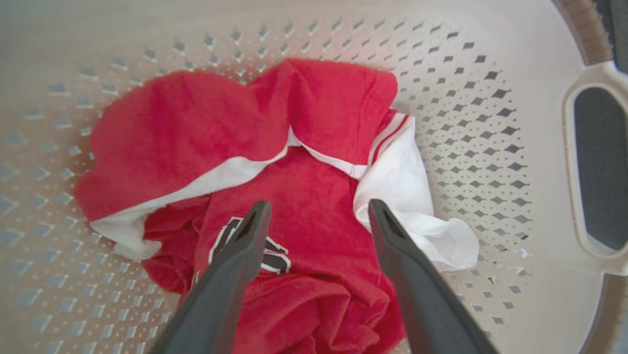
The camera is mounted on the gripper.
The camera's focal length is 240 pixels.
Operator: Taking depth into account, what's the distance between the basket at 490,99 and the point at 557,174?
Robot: 2.4 inches
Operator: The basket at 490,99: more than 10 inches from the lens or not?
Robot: nope
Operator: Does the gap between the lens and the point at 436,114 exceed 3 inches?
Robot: yep
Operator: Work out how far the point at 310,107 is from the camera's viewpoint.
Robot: It's about 6.0 inches away.
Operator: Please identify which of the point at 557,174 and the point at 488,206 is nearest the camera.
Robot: It looks like the point at 557,174 is nearer.
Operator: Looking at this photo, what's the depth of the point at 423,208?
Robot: Estimated at 7.4 inches.
